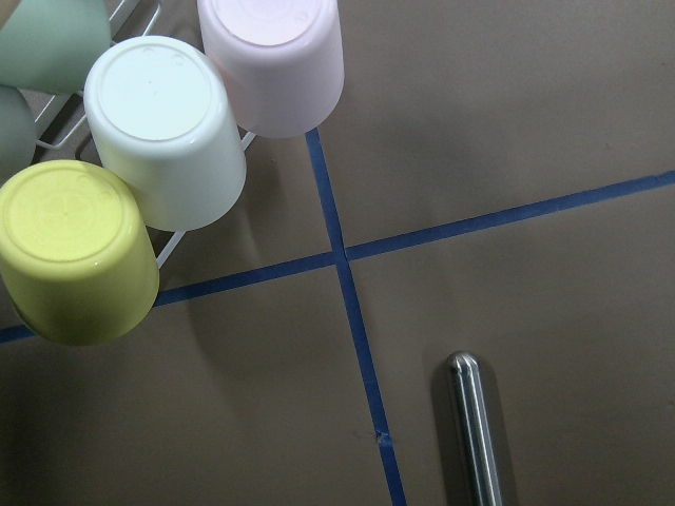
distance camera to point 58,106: 0.349m.
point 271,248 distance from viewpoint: 0.352m.
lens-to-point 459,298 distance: 0.350m.
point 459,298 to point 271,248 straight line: 0.139m.
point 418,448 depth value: 0.349m.
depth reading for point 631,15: 0.350m.
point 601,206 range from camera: 0.349m.
